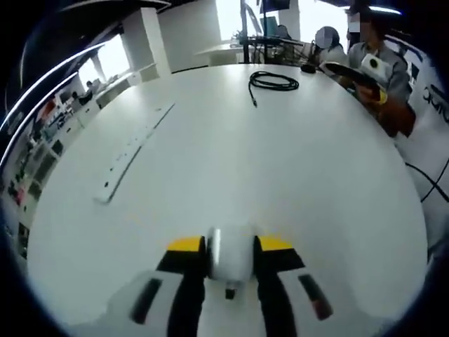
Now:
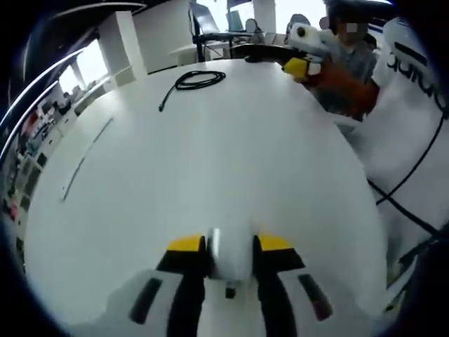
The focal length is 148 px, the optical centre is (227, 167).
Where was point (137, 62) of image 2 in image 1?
[161, 60]
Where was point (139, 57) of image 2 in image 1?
[164, 55]
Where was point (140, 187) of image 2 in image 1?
[284, 189]
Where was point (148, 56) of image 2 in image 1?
[172, 55]
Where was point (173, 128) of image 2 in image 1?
[287, 127]
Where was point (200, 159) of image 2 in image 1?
[333, 163]
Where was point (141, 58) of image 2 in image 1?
[165, 56]
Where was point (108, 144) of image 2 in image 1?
[187, 132]
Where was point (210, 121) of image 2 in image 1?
[319, 127]
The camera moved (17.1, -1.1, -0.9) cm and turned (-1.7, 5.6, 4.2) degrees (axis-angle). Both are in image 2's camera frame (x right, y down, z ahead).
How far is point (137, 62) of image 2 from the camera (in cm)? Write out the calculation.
In image 1: (161, 60)
Lens distortion: too large to triangulate
Estimated depth ≈ 283.3 cm
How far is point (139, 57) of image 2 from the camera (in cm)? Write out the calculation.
In image 1: (164, 55)
Lens distortion: too large to triangulate
Estimated depth ≈ 286.9 cm
